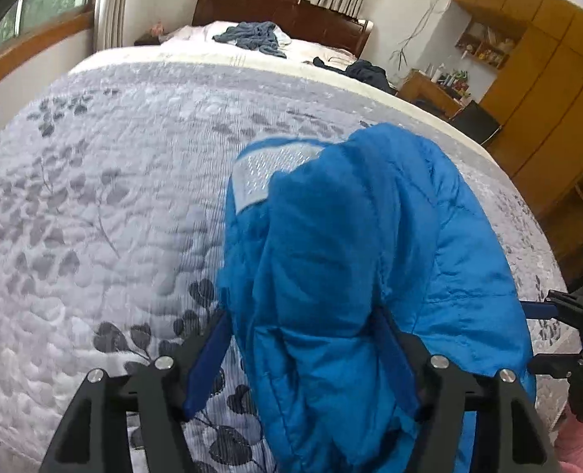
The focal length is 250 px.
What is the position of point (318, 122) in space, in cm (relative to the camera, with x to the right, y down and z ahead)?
(4.0, -17.4, 35.7)

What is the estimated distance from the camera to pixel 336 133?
0.350 meters

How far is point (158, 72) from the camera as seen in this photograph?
346mm

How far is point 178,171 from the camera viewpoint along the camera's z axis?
0.721 feet

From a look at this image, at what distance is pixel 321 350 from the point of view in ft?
0.337

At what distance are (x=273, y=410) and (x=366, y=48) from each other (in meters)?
3.050

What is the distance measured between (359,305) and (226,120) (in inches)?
11.11

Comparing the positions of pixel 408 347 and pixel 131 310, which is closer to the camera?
pixel 408 347

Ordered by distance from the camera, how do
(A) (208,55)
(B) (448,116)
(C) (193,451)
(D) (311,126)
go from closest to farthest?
(C) (193,451) < (D) (311,126) < (A) (208,55) < (B) (448,116)

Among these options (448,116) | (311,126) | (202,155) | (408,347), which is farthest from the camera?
(448,116)

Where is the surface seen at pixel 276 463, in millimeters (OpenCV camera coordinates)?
(-12, 142, 111)

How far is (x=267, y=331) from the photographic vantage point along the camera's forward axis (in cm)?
11.1

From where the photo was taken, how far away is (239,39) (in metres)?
1.536

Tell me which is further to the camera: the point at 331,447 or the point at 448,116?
the point at 448,116

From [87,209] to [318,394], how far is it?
0.224m

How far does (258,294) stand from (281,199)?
4.3cm

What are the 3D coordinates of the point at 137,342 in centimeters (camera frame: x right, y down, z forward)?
(-9.7, 6.4, 12.7)

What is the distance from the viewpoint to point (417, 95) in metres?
2.195

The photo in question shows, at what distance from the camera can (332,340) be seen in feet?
0.342

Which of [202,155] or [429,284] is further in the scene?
[202,155]

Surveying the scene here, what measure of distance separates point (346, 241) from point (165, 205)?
0.518 feet

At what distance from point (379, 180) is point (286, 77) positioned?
1.491 feet

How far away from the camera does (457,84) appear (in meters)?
2.120
